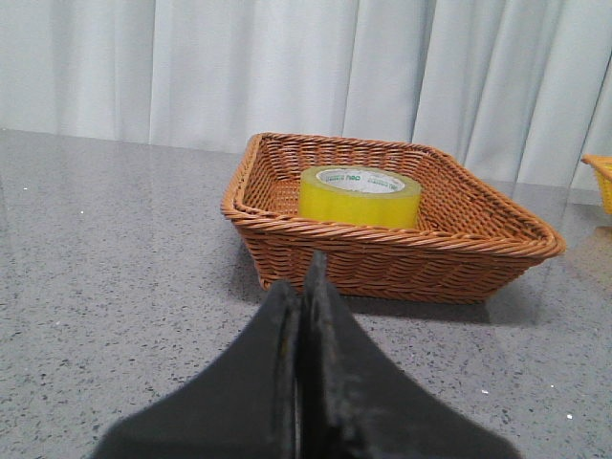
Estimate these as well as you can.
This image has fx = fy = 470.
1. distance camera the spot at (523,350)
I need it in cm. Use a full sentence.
Measured from the camera, the spot at (523,350) is 31.0 centimetres away.
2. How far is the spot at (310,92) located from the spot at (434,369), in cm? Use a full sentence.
The spot at (310,92) and the spot at (434,369) sit about 55.6 centimetres from each other.
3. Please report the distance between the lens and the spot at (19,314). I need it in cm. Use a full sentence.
Measured from the camera, the spot at (19,314) is 29.2 centimetres away.
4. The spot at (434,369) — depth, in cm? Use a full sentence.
In this image, the depth of the spot at (434,369) is roughly 28.0 centimetres.
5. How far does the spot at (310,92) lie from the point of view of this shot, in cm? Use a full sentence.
The spot at (310,92) sits 75.4 centimetres from the camera.
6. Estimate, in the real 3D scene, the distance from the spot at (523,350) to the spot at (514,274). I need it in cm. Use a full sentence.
distance from the spot at (523,350) to the spot at (514,274) is roughly 5.1 centimetres
